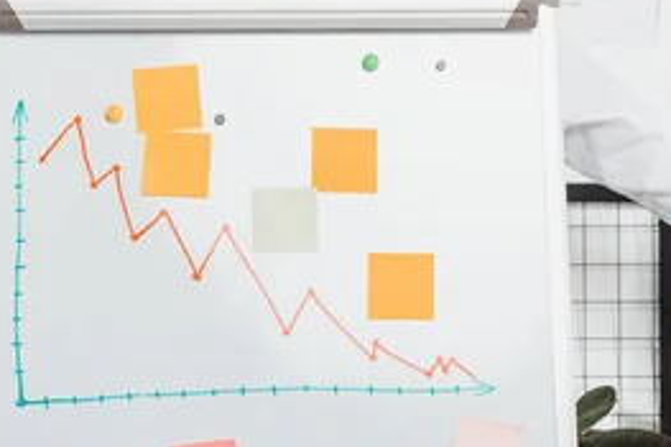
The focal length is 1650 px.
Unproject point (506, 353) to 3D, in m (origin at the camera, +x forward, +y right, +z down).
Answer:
(1.75, 0.18, 0.14)

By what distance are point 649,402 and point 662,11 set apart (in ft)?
2.52

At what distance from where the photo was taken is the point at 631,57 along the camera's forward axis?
3243mm

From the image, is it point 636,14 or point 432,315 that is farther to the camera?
point 636,14

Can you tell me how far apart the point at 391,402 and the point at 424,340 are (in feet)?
0.24

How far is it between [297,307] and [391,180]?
17 cm

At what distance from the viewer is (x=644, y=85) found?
325 centimetres

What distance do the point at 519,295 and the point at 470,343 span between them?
0.07 m

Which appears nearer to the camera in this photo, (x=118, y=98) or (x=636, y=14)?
(x=118, y=98)

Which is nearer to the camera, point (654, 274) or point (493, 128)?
point (493, 128)

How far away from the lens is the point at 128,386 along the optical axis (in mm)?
1729

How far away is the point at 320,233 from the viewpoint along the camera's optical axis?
5.73 feet

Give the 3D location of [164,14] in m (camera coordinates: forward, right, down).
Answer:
(1.74, -0.18, -0.22)

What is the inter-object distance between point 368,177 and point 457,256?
13cm

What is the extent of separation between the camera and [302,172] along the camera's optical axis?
68.7 inches

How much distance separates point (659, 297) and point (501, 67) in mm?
1583

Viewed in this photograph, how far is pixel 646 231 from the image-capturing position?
3.25 m

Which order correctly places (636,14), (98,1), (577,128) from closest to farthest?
(98,1)
(577,128)
(636,14)

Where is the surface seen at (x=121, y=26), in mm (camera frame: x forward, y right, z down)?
(1739, -227, -208)

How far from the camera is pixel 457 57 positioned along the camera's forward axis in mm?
1758

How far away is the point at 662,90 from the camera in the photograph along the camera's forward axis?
3.25 meters

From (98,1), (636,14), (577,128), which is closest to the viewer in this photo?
(98,1)

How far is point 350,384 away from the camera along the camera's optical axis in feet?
5.70
